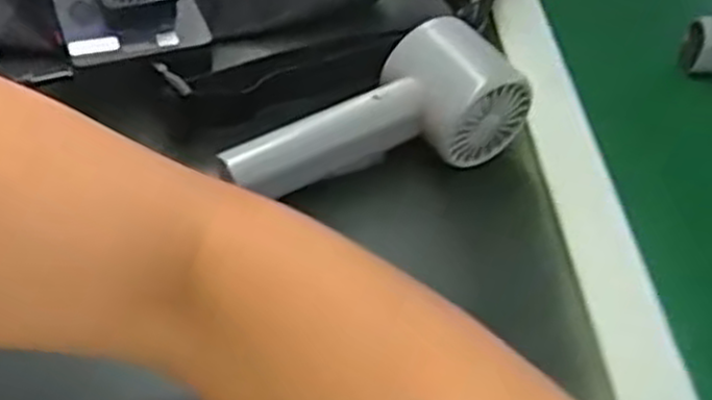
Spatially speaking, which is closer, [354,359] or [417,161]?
[354,359]

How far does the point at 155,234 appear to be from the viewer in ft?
0.757

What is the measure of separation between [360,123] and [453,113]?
4.6 cm

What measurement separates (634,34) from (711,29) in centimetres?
67.7

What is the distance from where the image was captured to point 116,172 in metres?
0.235

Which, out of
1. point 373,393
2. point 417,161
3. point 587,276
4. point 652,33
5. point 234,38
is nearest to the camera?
point 373,393

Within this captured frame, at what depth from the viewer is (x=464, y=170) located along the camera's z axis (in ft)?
1.455

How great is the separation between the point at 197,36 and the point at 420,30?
0.120 meters

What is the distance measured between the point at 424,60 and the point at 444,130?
0.036 m

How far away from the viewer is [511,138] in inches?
17.37

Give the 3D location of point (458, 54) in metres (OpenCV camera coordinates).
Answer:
(0.049, -0.071, 0.423)

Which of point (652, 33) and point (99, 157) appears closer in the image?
point (99, 157)

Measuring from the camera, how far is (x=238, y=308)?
0.232 m

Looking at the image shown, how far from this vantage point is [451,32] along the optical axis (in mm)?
435

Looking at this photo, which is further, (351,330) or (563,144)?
(563,144)

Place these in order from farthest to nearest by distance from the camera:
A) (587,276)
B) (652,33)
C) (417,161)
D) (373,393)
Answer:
1. (652,33)
2. (417,161)
3. (587,276)
4. (373,393)

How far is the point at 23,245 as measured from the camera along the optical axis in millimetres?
202

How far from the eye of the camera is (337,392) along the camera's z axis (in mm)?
231

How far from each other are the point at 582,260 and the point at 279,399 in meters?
0.213

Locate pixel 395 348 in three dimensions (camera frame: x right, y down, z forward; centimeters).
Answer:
(1.1, 4.2, 23.3)

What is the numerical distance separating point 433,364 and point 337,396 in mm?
28

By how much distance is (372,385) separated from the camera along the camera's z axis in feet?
0.754

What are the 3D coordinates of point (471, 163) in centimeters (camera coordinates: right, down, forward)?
(5.9, -1.9, 44.4)
